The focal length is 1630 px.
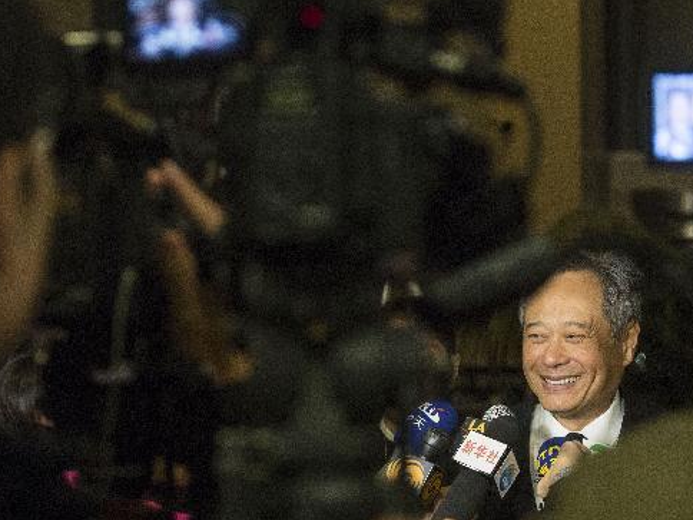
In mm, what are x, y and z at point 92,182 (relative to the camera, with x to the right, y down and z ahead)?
(-203, -62, 1299)

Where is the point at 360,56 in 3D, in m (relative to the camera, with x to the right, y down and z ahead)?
(0.01, -0.15, 1.21)

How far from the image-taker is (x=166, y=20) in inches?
55.3

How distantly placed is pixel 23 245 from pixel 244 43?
373 millimetres

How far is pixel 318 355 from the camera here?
3.80 feet

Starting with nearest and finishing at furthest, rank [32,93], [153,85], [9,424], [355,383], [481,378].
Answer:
[32,93] → [355,383] → [153,85] → [9,424] → [481,378]

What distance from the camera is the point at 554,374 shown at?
2.65 m

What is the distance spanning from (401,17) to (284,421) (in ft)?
1.08

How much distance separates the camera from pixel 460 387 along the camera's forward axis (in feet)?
12.1

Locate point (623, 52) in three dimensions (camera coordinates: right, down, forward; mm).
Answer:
(1242, -930, 7327)

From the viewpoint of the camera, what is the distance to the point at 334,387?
3.71 feet

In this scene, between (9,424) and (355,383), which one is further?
(9,424)

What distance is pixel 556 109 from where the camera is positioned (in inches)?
276

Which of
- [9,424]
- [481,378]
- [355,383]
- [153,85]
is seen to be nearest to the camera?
[355,383]

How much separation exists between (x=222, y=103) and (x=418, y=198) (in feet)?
0.57

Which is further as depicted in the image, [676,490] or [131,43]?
[131,43]

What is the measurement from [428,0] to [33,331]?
803 mm

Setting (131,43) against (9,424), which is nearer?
(131,43)

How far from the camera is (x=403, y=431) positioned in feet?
4.22

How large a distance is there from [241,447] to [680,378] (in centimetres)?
180

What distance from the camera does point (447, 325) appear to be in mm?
1317

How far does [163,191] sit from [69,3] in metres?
5.33

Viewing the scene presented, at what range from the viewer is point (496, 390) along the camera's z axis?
11.7ft
